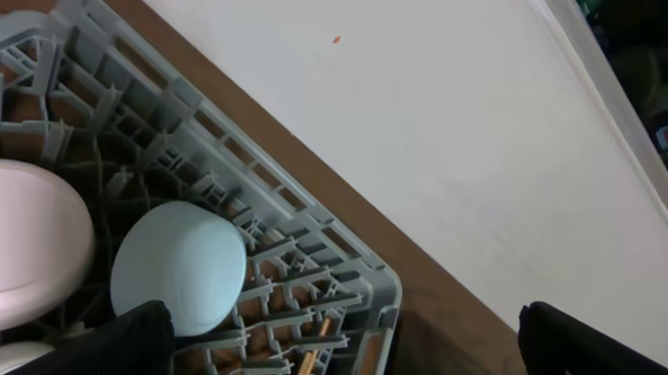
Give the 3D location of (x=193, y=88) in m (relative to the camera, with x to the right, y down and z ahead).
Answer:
(-0.138, -0.097, 0.362)

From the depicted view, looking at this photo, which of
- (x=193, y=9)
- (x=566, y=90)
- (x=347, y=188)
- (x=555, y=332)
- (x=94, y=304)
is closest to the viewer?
(x=555, y=332)

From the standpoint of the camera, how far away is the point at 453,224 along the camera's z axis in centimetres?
62.6

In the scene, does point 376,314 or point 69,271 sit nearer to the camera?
point 69,271

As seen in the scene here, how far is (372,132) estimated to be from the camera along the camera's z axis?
1.745 feet

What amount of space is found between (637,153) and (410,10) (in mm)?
341

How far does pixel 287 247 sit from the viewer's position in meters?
0.460

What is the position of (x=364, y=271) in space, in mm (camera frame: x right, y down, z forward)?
(40, 111, 478)

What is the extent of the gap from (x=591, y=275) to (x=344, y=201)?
45.6cm

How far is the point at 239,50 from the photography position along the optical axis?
492mm

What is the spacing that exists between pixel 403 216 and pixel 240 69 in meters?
0.359

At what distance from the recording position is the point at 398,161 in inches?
21.95

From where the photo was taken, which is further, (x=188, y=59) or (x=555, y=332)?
(x=188, y=59)

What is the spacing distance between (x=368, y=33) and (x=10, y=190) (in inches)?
14.32

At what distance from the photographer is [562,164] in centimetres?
48.3

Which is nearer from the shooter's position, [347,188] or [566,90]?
[566,90]

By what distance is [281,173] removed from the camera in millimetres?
402

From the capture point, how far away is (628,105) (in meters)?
0.440

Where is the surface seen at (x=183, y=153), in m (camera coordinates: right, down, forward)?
(-0.168, -0.037, 0.411)

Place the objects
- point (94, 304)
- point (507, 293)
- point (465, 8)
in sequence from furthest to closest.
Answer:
point (507, 293), point (465, 8), point (94, 304)

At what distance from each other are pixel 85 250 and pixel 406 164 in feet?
1.381

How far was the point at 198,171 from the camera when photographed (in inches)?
16.59

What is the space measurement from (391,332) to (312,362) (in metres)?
0.102
